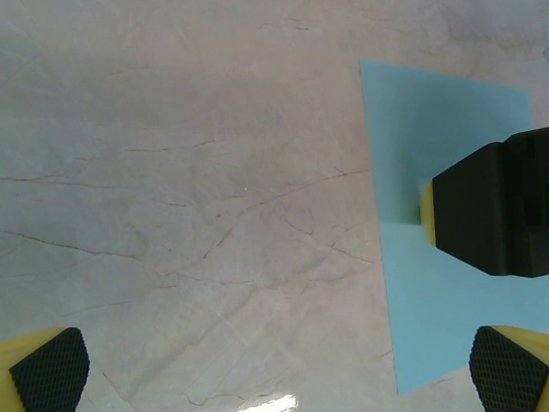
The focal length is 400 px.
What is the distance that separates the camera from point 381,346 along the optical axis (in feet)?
0.700

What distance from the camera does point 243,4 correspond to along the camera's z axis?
0.189 metres

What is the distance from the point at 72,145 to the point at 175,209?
4.5 centimetres

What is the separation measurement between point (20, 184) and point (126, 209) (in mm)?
36

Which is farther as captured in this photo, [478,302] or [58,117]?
[478,302]

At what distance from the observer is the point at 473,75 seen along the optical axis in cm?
28.8

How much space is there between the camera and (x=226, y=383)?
0.167m

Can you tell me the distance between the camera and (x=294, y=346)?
18.6 centimetres

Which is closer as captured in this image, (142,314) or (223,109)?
(142,314)

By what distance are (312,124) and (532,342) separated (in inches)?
5.81

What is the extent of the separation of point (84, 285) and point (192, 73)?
3.85 inches

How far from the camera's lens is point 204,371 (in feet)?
0.533

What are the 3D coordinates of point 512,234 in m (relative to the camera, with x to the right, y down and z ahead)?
(0.106, 0.013, 0.175)

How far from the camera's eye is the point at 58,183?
141mm

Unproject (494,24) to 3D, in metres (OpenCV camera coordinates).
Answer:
(0.176, -0.145, 0.310)

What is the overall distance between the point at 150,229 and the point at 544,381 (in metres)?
0.132

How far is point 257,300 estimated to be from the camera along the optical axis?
0.178 meters

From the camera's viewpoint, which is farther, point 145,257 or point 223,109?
point 223,109

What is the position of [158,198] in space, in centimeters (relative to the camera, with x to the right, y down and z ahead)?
(-4.7, -0.3, 15.9)

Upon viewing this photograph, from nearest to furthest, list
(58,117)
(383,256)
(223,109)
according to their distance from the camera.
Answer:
(58,117)
(223,109)
(383,256)

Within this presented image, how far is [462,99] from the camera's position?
27.7 centimetres

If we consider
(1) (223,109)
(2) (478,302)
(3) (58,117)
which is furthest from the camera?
(2) (478,302)

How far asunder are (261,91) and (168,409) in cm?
14.3
